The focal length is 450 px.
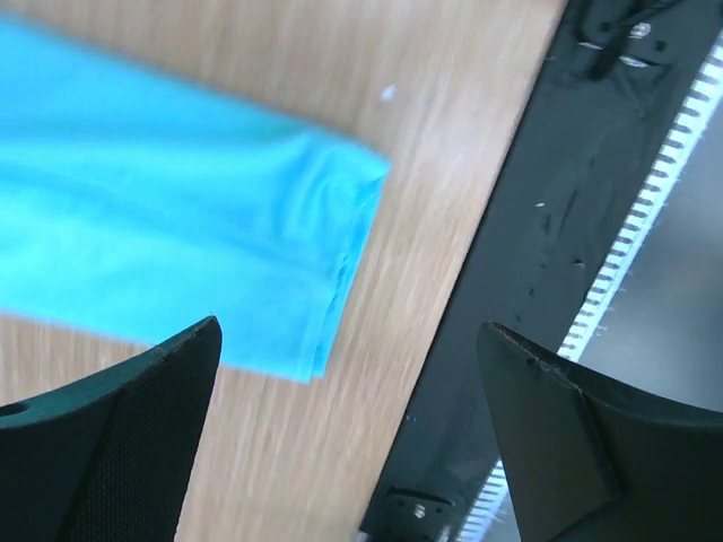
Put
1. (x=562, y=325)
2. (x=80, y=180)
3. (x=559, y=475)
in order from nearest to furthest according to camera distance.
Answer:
(x=559, y=475) < (x=80, y=180) < (x=562, y=325)

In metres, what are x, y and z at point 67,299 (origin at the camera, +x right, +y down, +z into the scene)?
(-0.236, 0.021, 0.350)

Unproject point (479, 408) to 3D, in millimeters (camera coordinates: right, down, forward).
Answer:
(104, 120, 394)

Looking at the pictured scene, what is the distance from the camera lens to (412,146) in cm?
31.0

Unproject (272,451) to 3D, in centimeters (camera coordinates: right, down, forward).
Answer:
(-8.4, 16.7, 41.4)

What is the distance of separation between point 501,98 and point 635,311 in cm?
20.6

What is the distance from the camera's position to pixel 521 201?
325mm

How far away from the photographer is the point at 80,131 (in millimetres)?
301

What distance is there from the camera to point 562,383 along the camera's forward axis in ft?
0.297

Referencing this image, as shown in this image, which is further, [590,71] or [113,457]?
[590,71]

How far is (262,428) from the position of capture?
40.3 centimetres

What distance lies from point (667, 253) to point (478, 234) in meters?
0.149

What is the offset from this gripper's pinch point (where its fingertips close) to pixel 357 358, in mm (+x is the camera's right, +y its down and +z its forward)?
(-1, 54, 227)

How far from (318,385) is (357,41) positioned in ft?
0.886

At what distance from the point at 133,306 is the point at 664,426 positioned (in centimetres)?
37.0

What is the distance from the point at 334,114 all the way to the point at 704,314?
0.339 meters

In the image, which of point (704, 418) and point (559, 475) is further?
point (559, 475)

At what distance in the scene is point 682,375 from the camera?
386mm

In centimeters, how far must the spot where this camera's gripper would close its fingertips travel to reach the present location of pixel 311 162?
19.1

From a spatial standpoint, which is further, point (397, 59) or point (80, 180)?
point (80, 180)

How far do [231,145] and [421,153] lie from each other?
0.437 feet

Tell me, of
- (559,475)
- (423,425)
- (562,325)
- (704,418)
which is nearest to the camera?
(704,418)

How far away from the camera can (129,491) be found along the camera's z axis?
87 millimetres

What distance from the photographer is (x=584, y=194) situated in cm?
32.1

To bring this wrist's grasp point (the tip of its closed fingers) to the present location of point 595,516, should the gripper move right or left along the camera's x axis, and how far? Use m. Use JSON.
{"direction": "right", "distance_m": 0.045}

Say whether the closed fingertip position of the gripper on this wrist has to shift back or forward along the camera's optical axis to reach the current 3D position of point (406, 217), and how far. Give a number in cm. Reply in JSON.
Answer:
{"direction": "forward", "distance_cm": 18.1}

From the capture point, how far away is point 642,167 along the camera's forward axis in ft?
1.029
